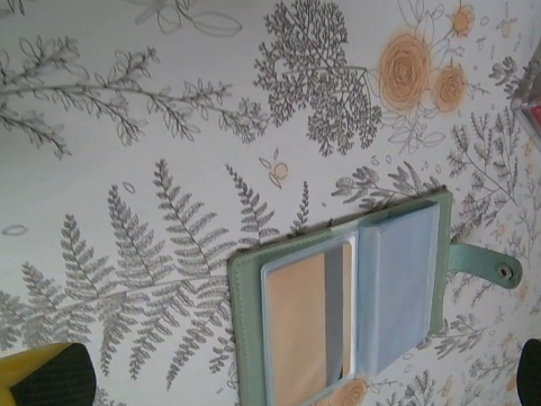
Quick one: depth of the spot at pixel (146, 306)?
About 18.2cm from the camera.
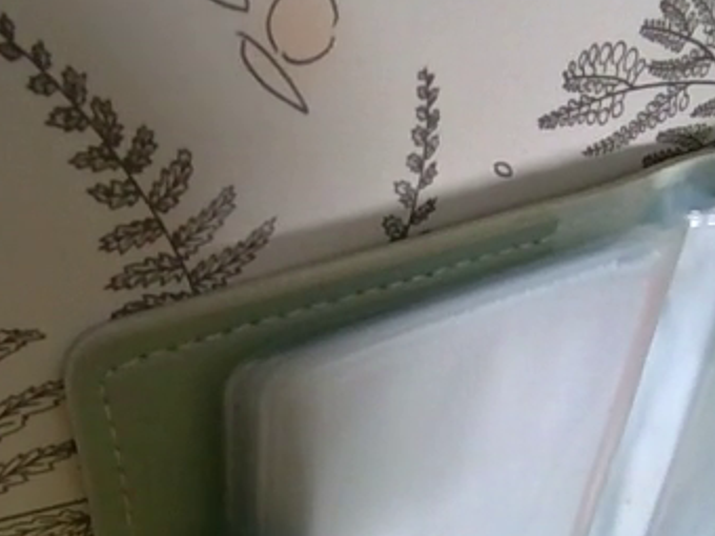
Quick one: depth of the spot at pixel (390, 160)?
About 8.6cm from the camera.
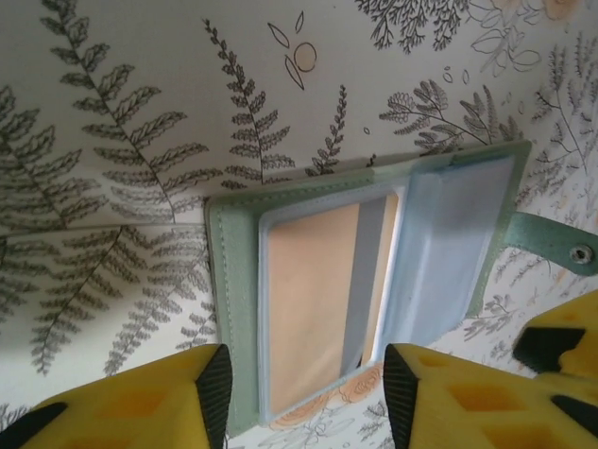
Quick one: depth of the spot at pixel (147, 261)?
About 9.9cm from the camera.
